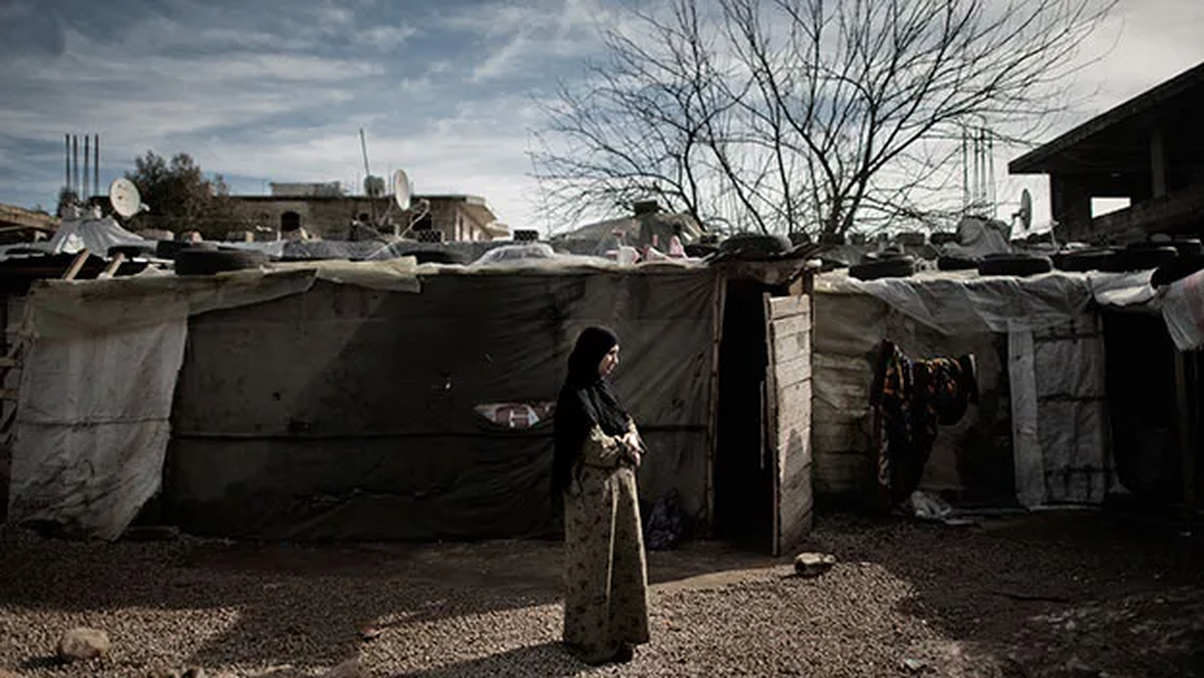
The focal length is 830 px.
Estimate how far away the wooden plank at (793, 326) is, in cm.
661.1
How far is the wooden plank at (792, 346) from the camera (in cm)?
658.4
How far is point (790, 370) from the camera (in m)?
6.62
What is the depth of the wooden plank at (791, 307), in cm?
660.2
